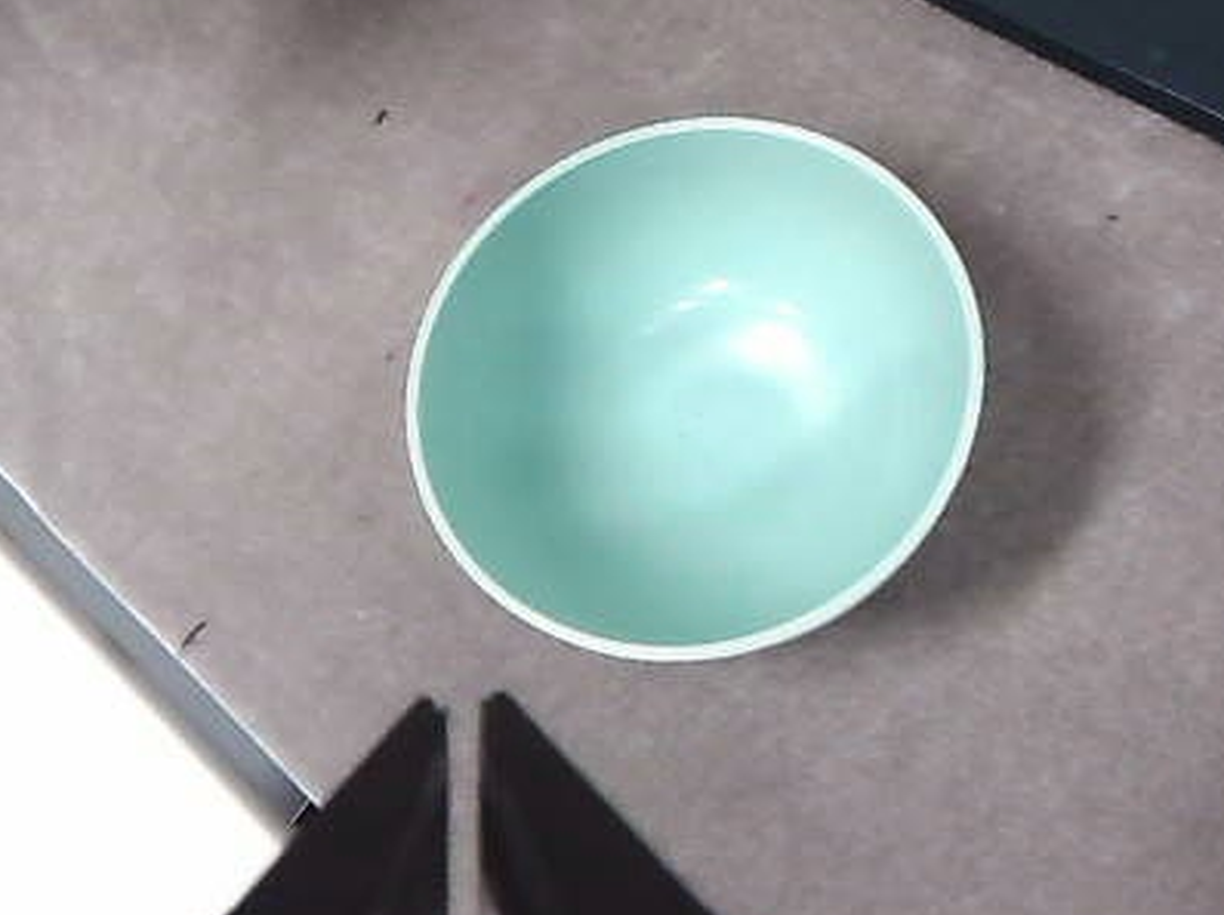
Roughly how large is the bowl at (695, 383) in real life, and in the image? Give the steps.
Physical size ≈ 12.4 cm
Opposite edges: (408, 391), (981, 391)
Size in pixels = 981 - 408 = 573 px
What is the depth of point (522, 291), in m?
0.332
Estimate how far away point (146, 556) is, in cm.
38.3
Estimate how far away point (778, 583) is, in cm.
30.3
